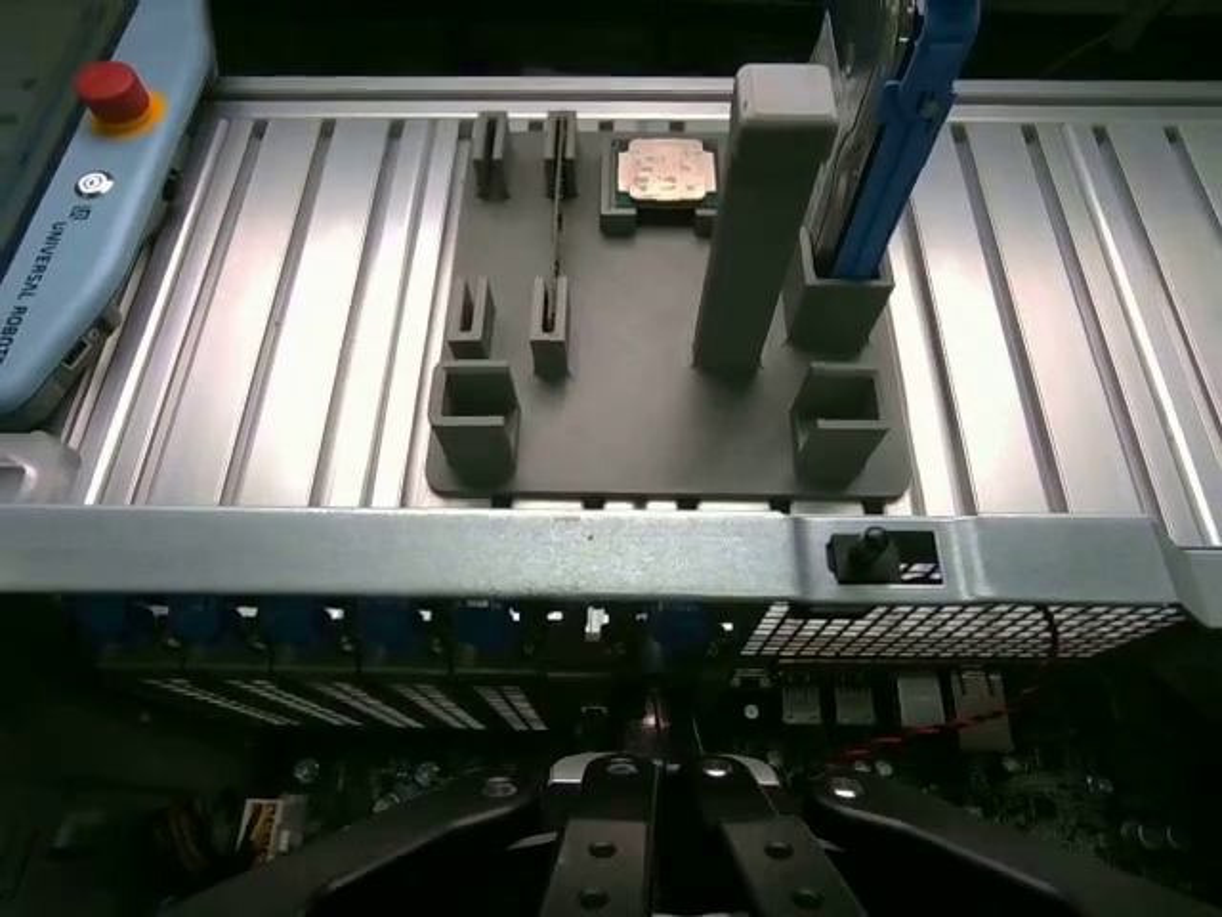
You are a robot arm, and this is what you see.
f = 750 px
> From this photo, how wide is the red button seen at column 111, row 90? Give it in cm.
3.6
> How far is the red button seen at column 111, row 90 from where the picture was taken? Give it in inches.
14.3
